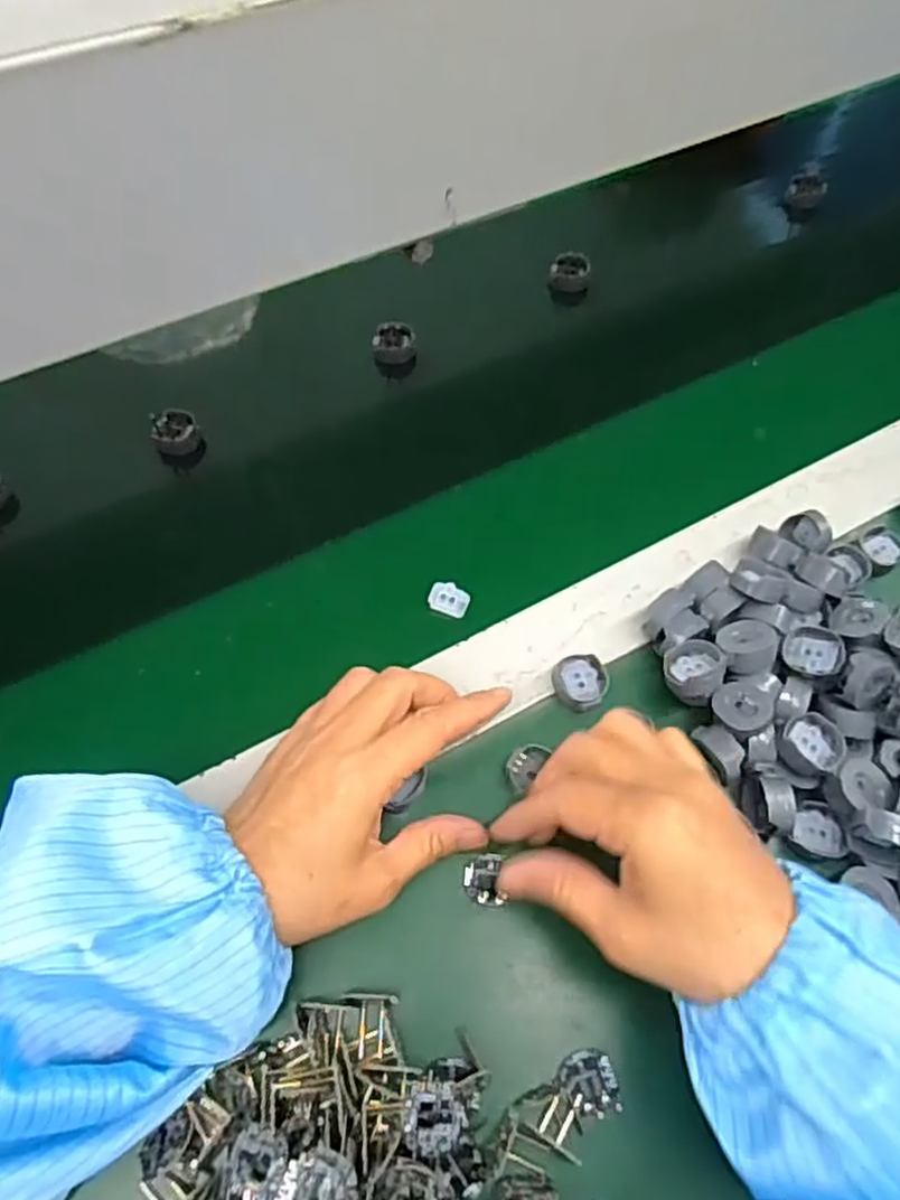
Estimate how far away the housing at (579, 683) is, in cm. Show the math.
Edges: (579, 654), (579, 712)
Actual size ≈ 3.0 cm
Apparent size = 712 - 654 = 58 px
Focal length ≈ 780 px
Depth = focal length * actual size / apparent size = 780 * 3.0 / 58 = 40.3 cm
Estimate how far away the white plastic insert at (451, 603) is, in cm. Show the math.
Edges: (429, 592), (469, 606)
Actual size ≈ 2.4 cm
Apparent size = sqrt((469 - 429)^2 + (606 - 592)^2) = 42 px
Depth = focal length * actual size / apparent size = 780 * 2.4 / 42 = 44.6 cm
